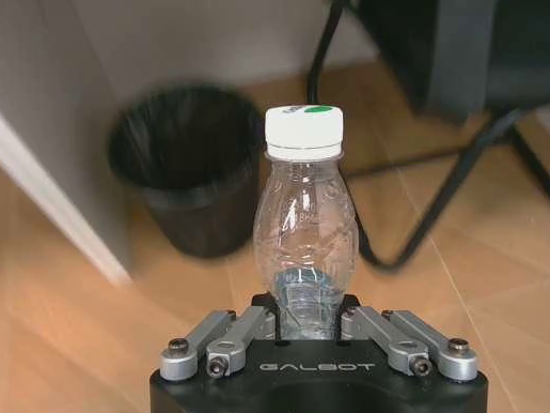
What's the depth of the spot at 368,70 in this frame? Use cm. Close to 113.9 centimetres.
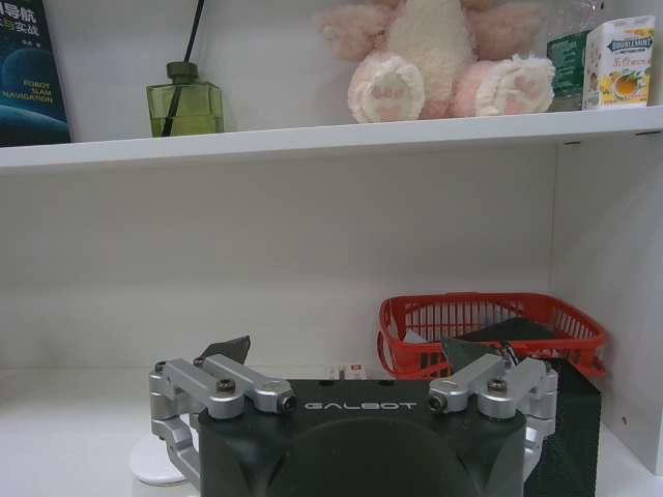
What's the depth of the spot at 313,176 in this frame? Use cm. Close to 59.5 centimetres.
